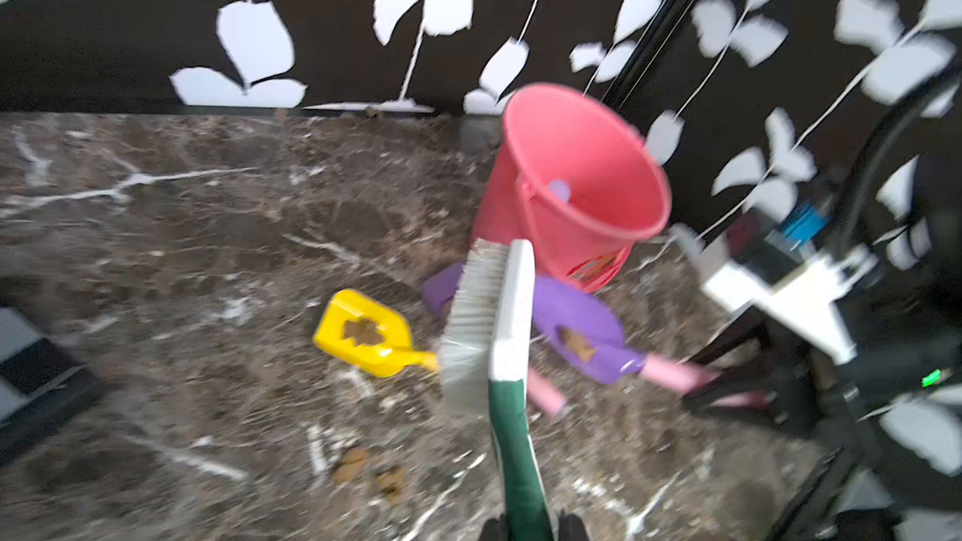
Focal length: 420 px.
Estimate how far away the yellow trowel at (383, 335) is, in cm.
40.1
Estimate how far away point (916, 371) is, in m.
0.23
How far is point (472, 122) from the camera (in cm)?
69.1
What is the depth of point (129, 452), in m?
0.30
